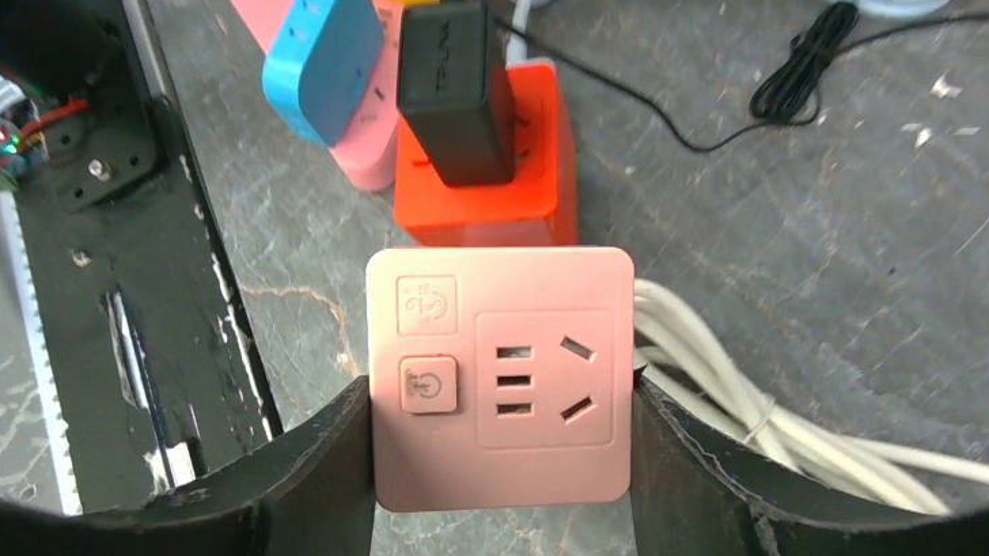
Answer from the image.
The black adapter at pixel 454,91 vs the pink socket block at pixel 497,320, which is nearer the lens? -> pink socket block
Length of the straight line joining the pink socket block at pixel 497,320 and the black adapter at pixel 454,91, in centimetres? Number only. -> 7.0
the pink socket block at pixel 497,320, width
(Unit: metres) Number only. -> 0.057
